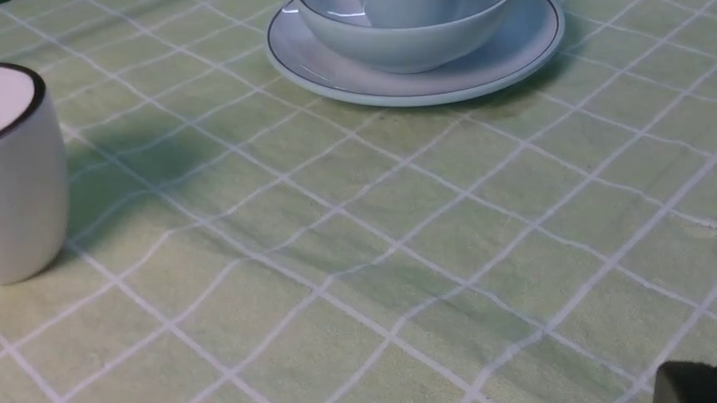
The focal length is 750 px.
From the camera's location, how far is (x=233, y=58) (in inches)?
19.09

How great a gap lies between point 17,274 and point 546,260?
22.6 centimetres

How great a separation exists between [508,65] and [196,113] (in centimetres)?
18.0

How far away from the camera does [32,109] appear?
307mm

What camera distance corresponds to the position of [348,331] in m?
0.295

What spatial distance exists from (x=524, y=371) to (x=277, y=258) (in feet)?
0.394

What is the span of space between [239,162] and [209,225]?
0.166ft

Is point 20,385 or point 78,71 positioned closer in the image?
point 20,385

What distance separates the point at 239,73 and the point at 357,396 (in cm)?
25.8

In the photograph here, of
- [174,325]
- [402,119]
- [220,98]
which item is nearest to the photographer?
[174,325]

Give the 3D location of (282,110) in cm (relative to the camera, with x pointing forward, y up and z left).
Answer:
(43.2, 5.1, 4.3)

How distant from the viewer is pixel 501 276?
12.30 inches

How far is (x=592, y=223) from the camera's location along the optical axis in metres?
0.332

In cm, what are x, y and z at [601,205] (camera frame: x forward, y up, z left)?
(34.0, -0.2, -11.3)

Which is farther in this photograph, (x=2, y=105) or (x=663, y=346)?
(x=2, y=105)

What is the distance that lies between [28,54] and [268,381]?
331mm

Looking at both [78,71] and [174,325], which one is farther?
[78,71]

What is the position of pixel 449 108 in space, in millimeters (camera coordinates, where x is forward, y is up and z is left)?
(413, 52, -50)

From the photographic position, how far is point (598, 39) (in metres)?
0.463

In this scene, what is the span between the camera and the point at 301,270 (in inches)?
12.82

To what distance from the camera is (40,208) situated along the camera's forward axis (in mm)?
322

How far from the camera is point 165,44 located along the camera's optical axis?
0.509 meters

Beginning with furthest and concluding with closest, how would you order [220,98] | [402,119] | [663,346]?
[220,98]
[402,119]
[663,346]
